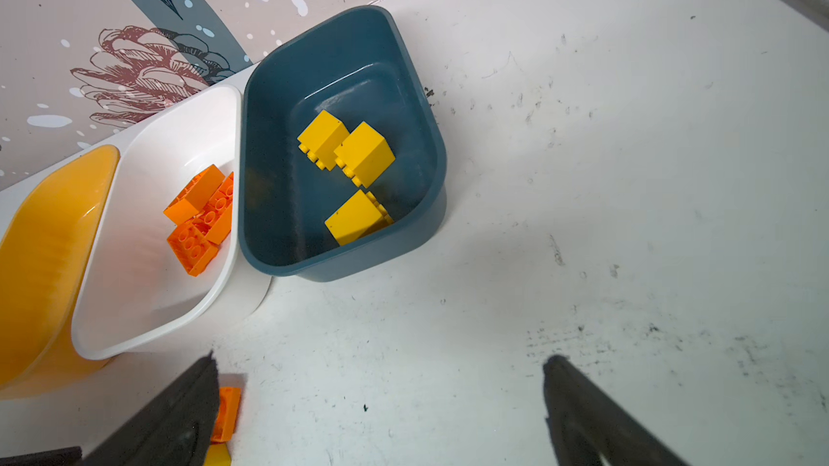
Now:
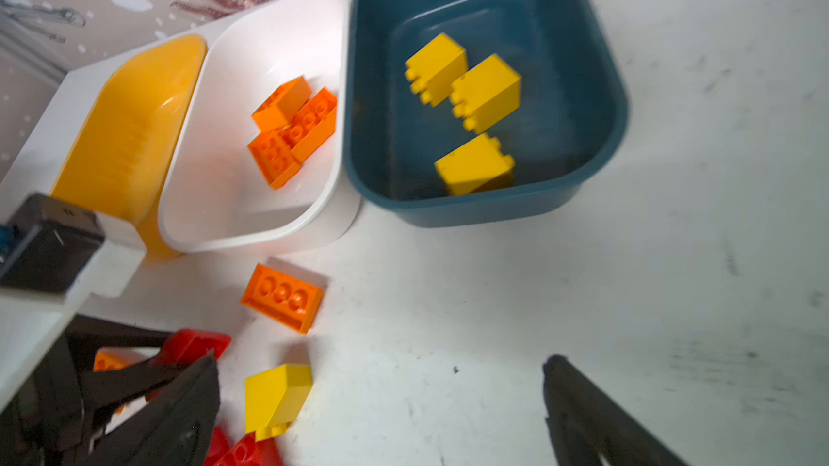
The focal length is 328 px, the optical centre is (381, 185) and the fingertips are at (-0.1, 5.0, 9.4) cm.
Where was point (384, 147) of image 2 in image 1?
[289, 215]
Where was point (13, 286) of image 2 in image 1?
out of view
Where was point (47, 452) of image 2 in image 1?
out of view
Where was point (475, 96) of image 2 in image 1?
[352, 158]
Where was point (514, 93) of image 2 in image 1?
[386, 150]
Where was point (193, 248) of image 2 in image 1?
[108, 352]
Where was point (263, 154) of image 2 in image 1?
[182, 244]
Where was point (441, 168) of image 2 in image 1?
[330, 226]
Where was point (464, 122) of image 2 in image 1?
[353, 181]
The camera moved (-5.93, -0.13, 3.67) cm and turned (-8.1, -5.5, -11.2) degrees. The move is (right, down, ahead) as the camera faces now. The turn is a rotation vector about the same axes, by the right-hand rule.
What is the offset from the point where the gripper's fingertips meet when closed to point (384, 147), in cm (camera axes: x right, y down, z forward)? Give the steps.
Same point in image 1: (289, 215)
Lens distortion: small
Without the rotation = (289, 215) rotated by (8.1, 5.5, 11.2) degrees = (322, 154)
Shift in x = 322 - 384 = -62 px
Pixels from centre = 322 - 381 = -59 px
Depth = (focal length * move right - pixels from centre * move ahead) / shift = (328 * (-5.93) - (-59) * 3.67) / (-62) = (-1945.04 - (-216.53)) / (-62) = -1728.51 / (-62) = 27.9 cm
Right of the camera ≈ 0.3 cm
Down from the camera ≈ -3.0 cm
From the fingertips = (right, down, depth) - fingertips = (0.3, -3.0, 27.9) - (-0.1, 5.0, 9.4) = (0.4, -8.0, 18.5) cm
Between the fingers? no
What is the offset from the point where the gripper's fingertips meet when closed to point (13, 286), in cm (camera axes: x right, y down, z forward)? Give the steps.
Same point in image 1: out of view, so can't triangulate
Estimated depth ≈ 13.2 cm
Right of the camera ≈ -14.9 cm
Down from the camera ≈ 3.8 cm
From the fingertips = (right, down, depth) - fingertips = (-14.9, 3.8, 13.2) - (-0.1, 5.0, 9.4) = (-14.8, -1.2, 3.8) cm
Between the fingers? no
